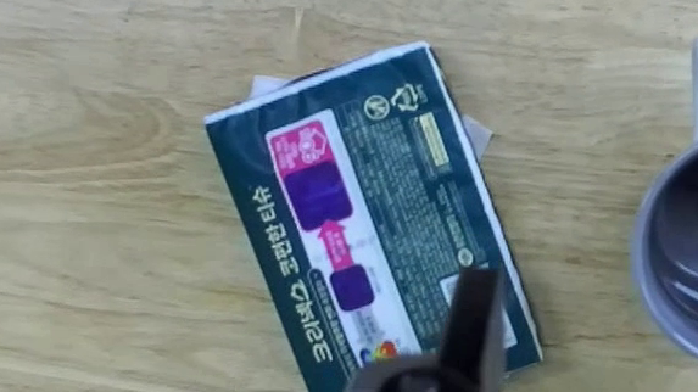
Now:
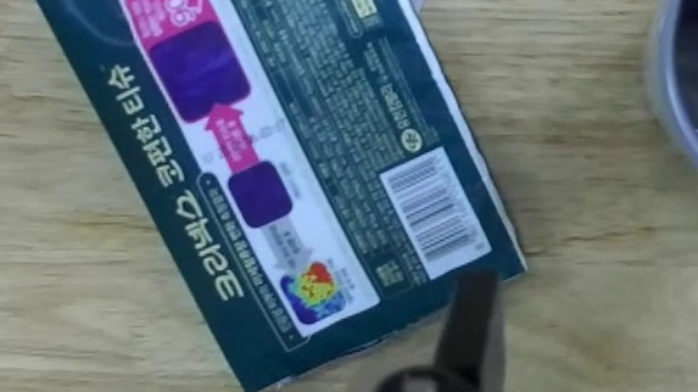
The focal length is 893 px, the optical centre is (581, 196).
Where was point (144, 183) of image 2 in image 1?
[269, 271]
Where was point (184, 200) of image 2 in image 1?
[297, 286]
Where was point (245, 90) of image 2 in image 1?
[349, 212]
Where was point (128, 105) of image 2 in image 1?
[265, 215]
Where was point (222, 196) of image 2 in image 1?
[324, 286]
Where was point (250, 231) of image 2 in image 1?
[342, 314]
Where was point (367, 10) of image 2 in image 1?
[442, 160]
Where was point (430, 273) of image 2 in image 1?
hidden
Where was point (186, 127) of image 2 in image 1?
[304, 234]
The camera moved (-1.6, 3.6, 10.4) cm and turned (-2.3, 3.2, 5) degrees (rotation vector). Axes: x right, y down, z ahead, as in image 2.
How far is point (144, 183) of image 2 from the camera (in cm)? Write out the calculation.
Match in image 1: (269, 271)
Lens distortion: small
With the camera's turn undone = (269, 271) rotated by (2.3, -3.2, -5) degrees = (219, 266)
Parallax in y = 266 - 183 = 83 px
Pixels from centre = 266 - 196 = 70 px
Depth = (focal length × move down - pixels from centre × move ahead) / parallax = (893 × 3.6 - 70 × 10.4) / 83 = (3214.8 - 728) / 83 = 2486.8 / 83 = 30.0 cm
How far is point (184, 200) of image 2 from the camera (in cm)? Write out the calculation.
Match in image 1: (297, 286)
Lens distortion: small
With the camera's turn undone = (297, 286) rotated by (2.3, -3.2, -5) degrees = (250, 278)
Parallax in y = 278 - 200 = 78 px
Pixels from centre = 278 - 196 = 82 px
Depth = (focal length × move down - pixels from centre × move ahead) / parallax = (893 × 3.6 - 82 × 10.4) / 78 = (3214.8 - 852.8) / 78 = 2362 / 78 = 30.3 cm
